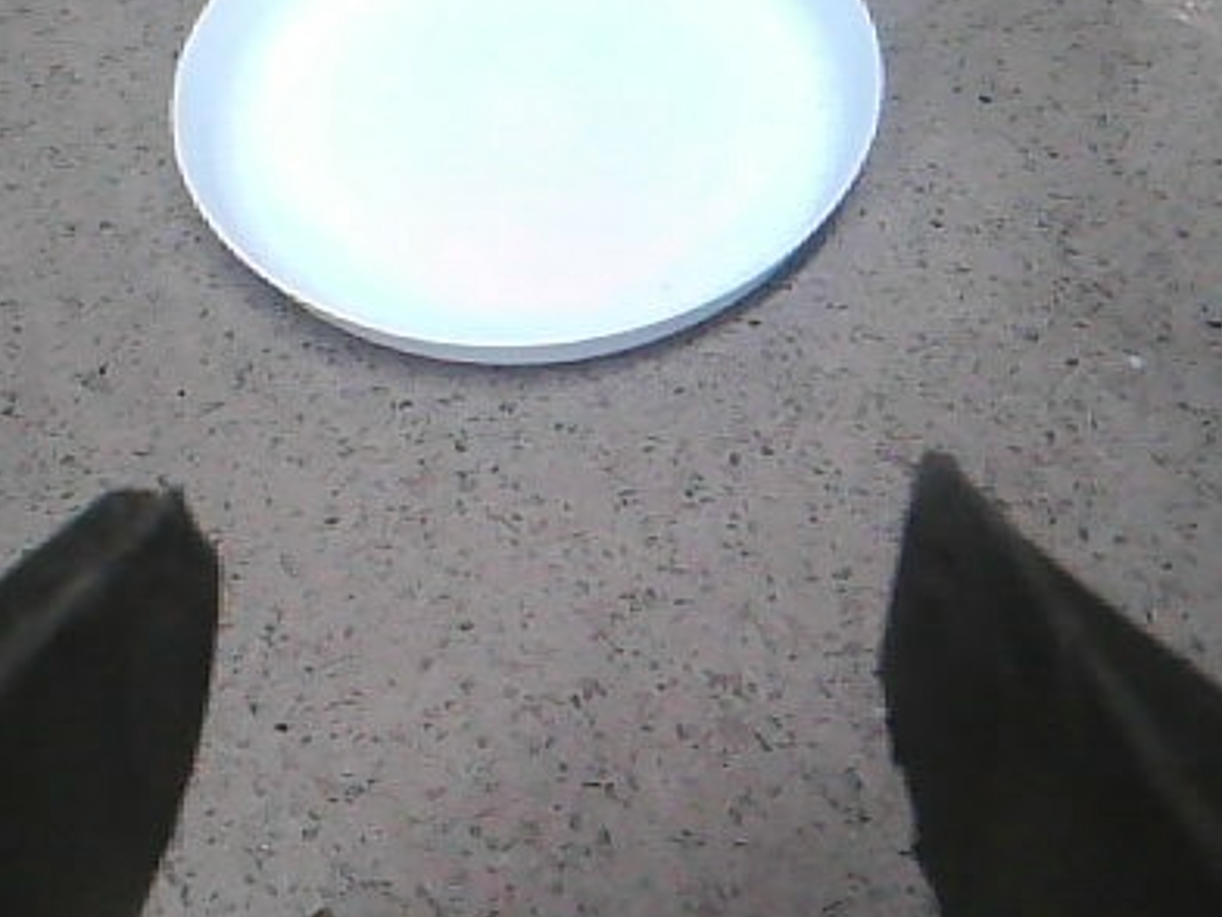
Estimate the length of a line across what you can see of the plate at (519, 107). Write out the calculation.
Real size ~ 18.0 cm
Edge pixels: (175, 139), (882, 75)
Apparent size = sqrt((882 - 175)**2 + (139 - 75)**2) = 710 px
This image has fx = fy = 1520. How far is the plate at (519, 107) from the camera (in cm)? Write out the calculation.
Distance = focal length * real size / apparent size = 1520 * 18.0 / 710 = 38.5 cm
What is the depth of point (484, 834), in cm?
29.1
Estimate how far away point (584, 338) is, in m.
0.34
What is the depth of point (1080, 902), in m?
0.09
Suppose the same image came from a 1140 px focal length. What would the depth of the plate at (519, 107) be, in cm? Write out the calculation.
Distance = focal length * real size / apparent size = 1140 * 18.0 / 710 = 28.9 cm
